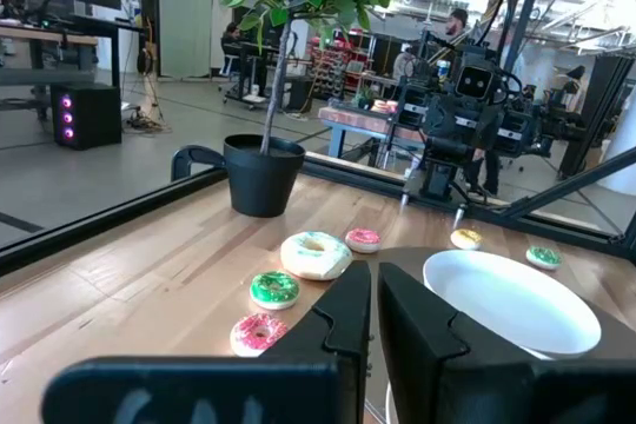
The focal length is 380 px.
For the fingers to line up with the green-iced donut @ x=276, y=289, the hand should shift 8.0 centimetres left.
The camera's distance to the green-iced donut @ x=276, y=289 comes out to 37.9 centimetres.
Along the gripper's pointing direction, the small pink donut @ x=260, y=329 lies ahead of the fingertips by 17.4 centimetres.
The TCP must translate sideways to align with the small pink donut @ x=260, y=329, by 8.3 centimetres left.
